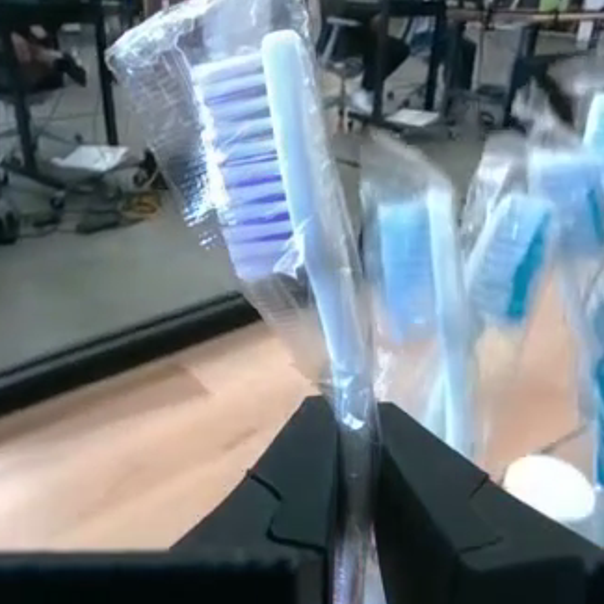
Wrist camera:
Operator: How far must the arm move sideways so the gripper is aligned with the blue-and-white toothbrush @ (274, 188)?
Robot: Left: 1.3 cm
